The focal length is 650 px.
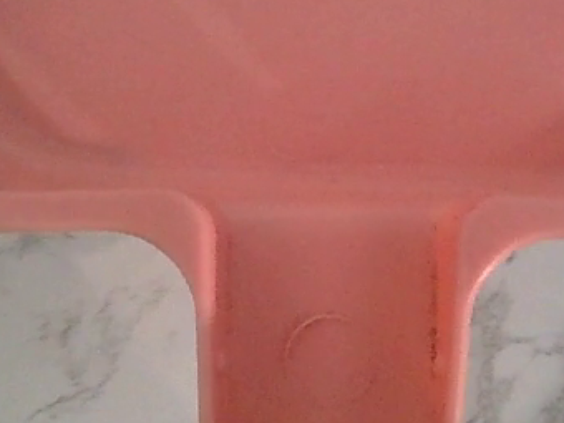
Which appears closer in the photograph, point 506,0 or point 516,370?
point 506,0

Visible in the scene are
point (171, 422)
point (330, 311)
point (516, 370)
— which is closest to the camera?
point (330, 311)

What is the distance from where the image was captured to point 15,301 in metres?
0.279

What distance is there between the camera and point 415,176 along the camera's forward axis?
0.093 meters

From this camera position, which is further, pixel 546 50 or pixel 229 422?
pixel 546 50

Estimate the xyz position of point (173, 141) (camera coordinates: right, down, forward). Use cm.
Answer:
(-1.6, -1.0, 9.6)

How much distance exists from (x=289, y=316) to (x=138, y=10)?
5.7cm

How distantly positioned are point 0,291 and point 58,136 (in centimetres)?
20.8

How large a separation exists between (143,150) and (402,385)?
2.17 inches

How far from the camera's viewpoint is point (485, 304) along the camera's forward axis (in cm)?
24.4

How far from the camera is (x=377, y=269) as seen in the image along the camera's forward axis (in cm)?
5.8

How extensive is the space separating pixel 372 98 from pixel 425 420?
0.051 metres

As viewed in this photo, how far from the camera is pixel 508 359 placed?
24.0 centimetres

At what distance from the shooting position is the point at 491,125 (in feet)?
0.307

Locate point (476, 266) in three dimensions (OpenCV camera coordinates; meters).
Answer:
(0.017, 0.005, 0.056)

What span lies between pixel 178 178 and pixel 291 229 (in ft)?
0.122

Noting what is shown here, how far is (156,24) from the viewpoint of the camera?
96mm

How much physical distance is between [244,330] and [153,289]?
21.7 cm

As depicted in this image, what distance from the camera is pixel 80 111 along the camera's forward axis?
0.318 ft

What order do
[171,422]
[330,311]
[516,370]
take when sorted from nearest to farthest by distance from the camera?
[330,311] < [516,370] < [171,422]

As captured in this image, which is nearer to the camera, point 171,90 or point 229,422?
point 229,422

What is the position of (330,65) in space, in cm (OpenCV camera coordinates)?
(0.7, -2.1, 9.5)

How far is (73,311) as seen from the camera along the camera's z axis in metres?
0.274
